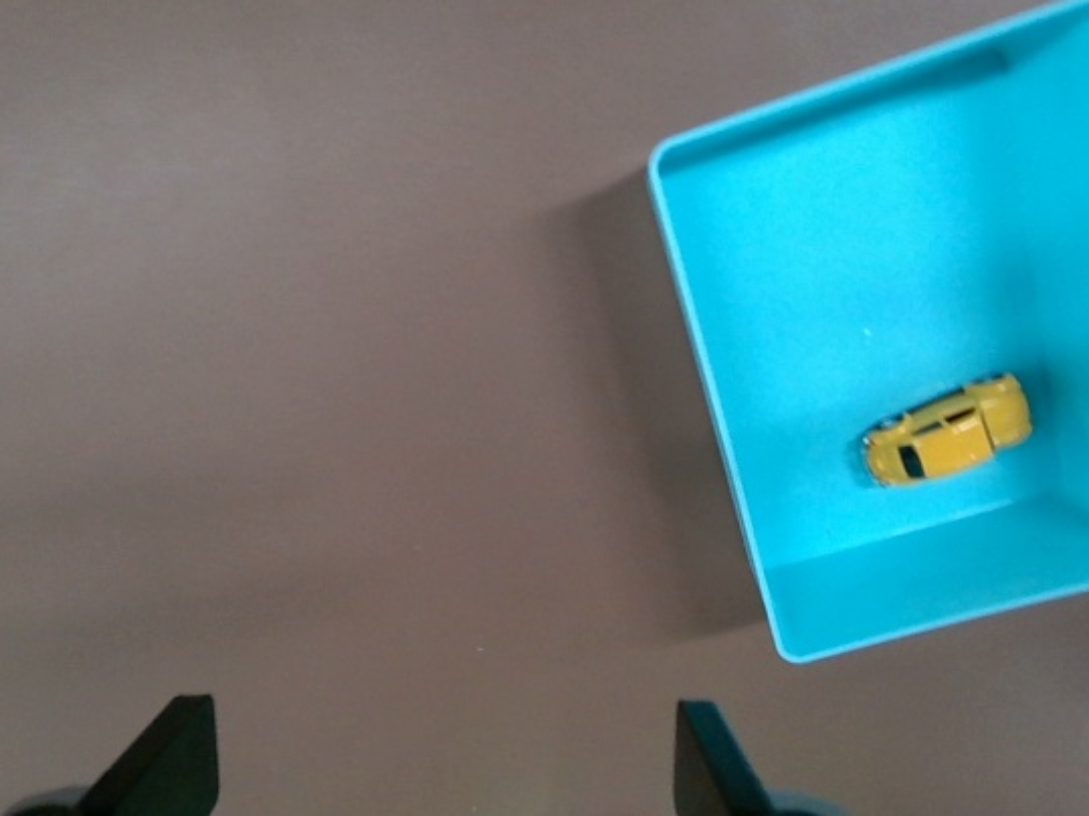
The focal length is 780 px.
- i wonder if the yellow beetle car is wider than 10 centimetres
(A) No
(B) Yes
- A
